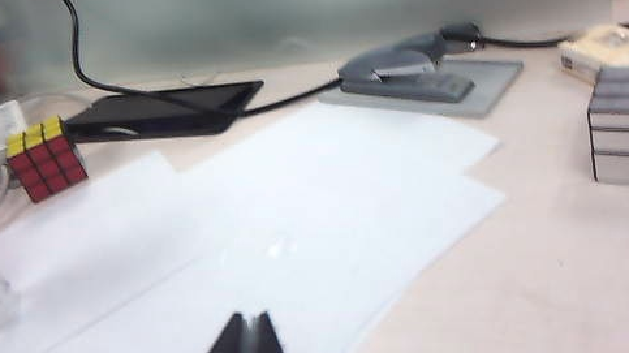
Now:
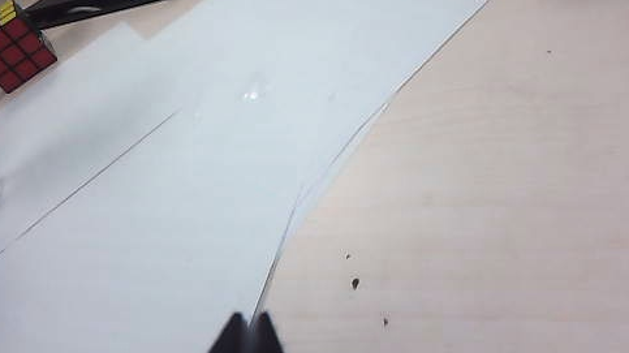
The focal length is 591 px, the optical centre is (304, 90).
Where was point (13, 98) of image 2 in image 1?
[39, 209]
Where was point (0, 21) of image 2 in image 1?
[45, 135]
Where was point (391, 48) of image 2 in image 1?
[413, 230]
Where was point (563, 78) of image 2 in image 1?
[573, 293]
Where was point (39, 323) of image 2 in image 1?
out of view
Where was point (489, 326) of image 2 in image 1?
out of view
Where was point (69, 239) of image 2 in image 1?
out of view
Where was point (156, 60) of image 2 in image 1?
[186, 197]
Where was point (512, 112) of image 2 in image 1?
[525, 319]
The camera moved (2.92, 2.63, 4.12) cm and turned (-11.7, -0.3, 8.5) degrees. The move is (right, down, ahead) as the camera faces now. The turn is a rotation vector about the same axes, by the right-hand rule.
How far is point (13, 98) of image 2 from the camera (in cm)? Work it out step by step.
Same point in image 1: (39, 209)
Lens distortion: small
With the camera's turn undone = (39, 209) rotated by (11.7, 0.3, -8.5) degrees = (61, 123)
Parallax in x = 61 - 13 = 48 px
Pixels from centre = 61 - 304 = -243 px
Depth = (focal length · move right - pixels from centre · move ahead) / parallax = (591 · 2.92 - (-243) · 4.12) / 48 = (1725.72 - (-1001.16)) / 48 = 2726.88 / 48 = 56.8 cm
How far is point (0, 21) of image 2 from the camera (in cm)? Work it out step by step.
Same point in image 1: (45, 135)
Lens distortion: small
With the camera's turn undone = (45, 135) rotated by (11.7, 0.3, -8.5) degrees = (50, 52)
Parallax in x = 50 - 0 = 50 px
Pixels from centre = 50 - 304 = -254 px
Depth = (focal length · move right - pixels from centre · move ahead) / parallax = (591 · 2.92 - (-254) · 4.12) / 50 = (1725.72 - (-1046.48)) / 50 = 2772.2 / 50 = 55.4 cm
